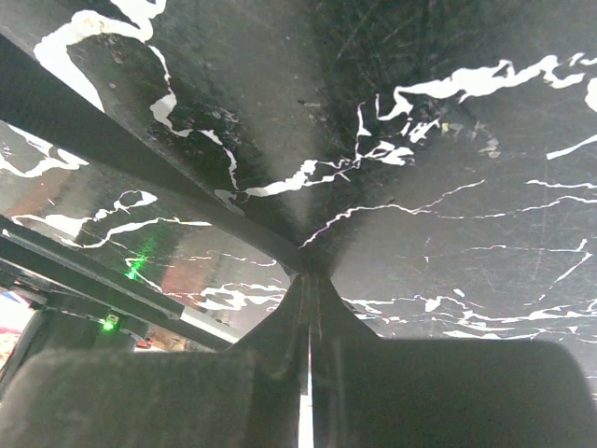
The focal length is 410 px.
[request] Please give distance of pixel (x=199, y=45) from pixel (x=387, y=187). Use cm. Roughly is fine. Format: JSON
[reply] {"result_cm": 5}
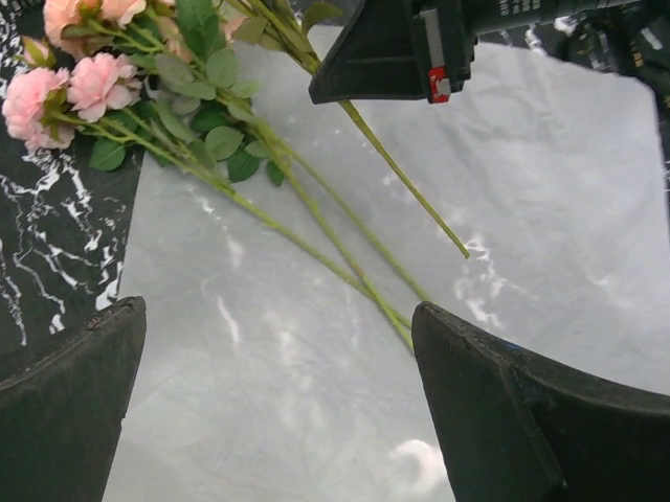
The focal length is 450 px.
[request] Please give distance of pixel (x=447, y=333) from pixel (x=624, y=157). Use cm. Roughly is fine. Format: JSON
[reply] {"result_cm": 54}
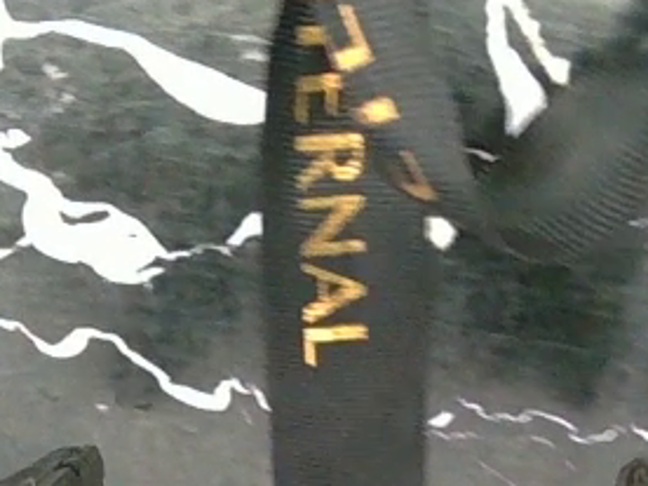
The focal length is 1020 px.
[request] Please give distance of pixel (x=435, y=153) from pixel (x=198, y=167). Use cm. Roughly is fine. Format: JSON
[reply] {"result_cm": 3}
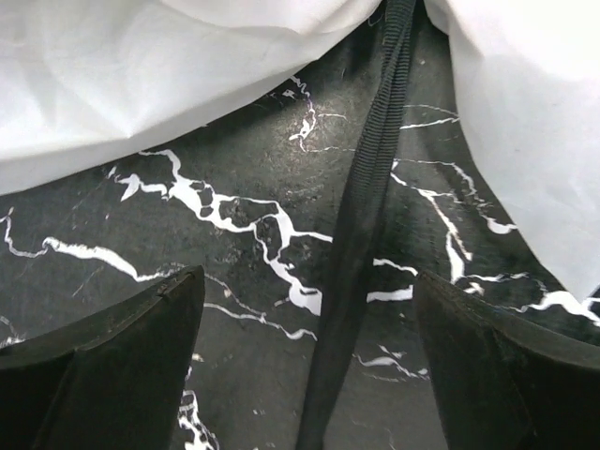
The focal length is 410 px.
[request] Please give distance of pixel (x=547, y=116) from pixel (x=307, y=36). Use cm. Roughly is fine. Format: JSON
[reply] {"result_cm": 7}
